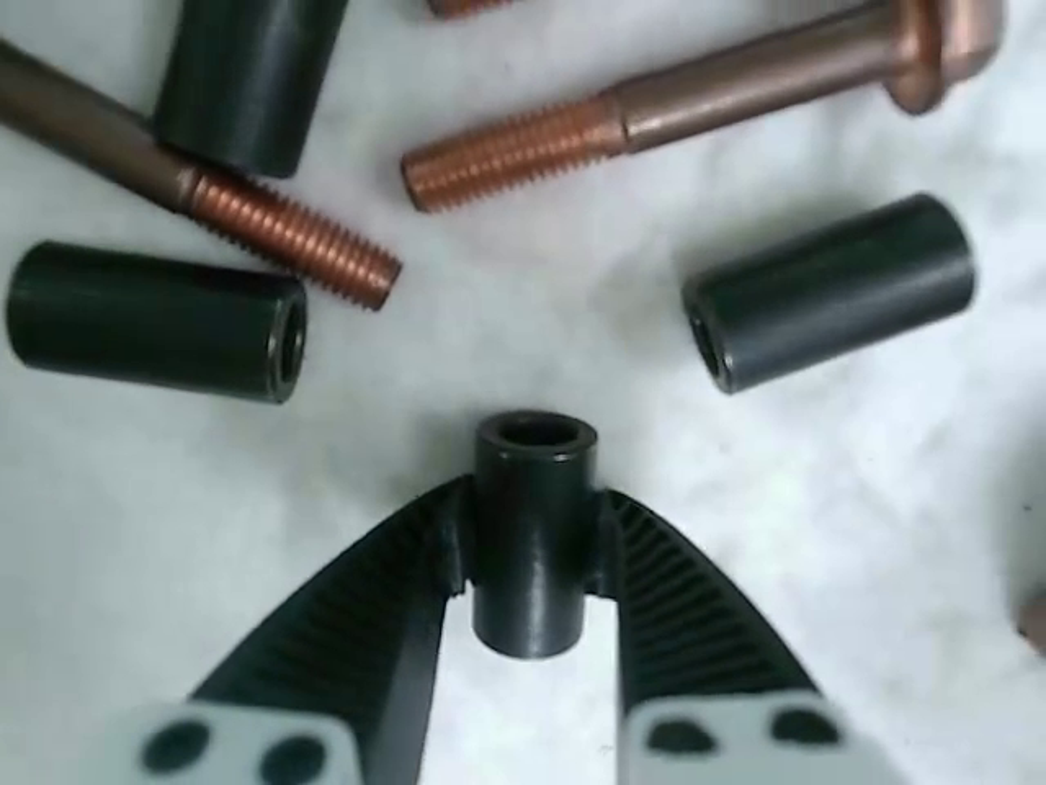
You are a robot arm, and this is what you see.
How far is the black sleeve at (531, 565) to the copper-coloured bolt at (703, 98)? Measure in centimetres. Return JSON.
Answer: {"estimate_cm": 7.8}
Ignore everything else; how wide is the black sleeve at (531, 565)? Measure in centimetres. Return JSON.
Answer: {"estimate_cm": 2.1}
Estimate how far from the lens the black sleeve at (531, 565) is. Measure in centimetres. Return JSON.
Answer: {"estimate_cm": 12.3}
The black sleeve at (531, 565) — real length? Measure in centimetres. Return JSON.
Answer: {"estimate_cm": 4.4}
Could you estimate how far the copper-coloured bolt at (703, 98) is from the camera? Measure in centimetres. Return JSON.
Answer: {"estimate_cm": 11.1}
